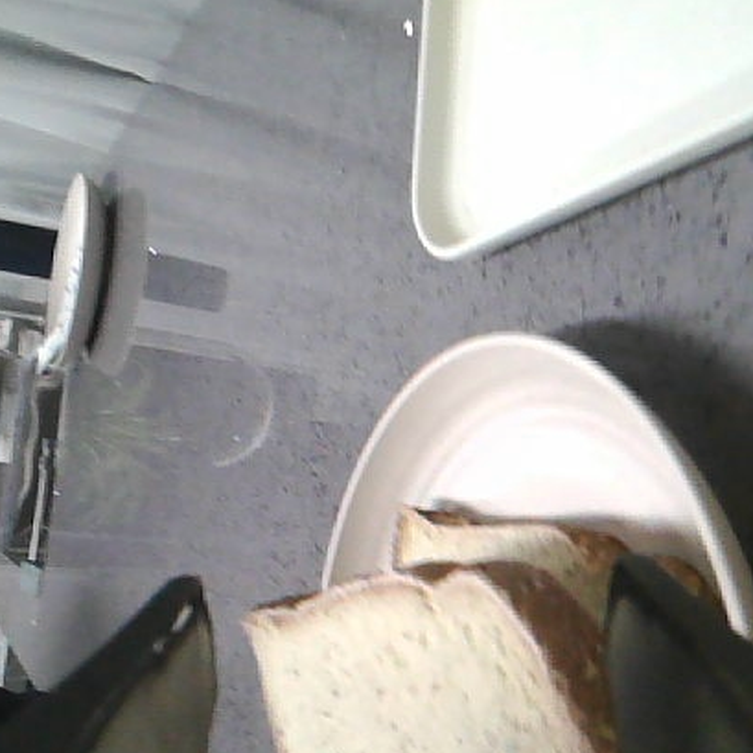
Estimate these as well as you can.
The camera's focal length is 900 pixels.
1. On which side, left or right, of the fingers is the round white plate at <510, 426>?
right
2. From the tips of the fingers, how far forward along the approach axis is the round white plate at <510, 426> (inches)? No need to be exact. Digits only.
5
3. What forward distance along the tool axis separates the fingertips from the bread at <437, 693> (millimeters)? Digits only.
64
